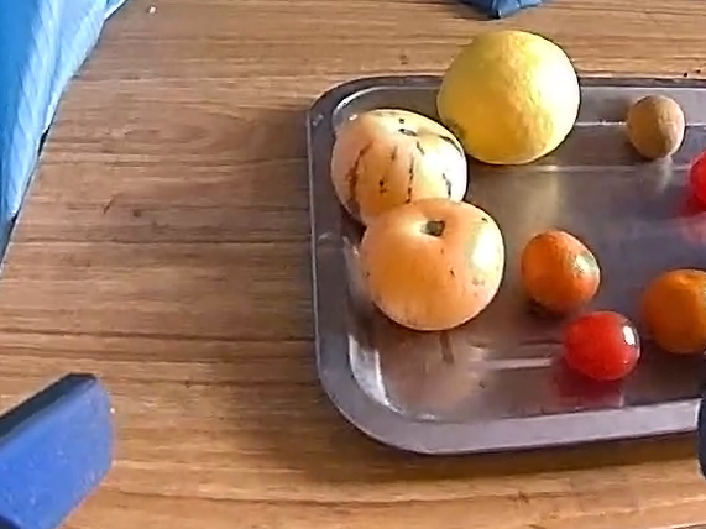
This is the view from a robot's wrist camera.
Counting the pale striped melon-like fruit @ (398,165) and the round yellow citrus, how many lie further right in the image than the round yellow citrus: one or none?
None
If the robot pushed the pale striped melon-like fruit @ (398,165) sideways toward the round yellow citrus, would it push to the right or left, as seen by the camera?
Right
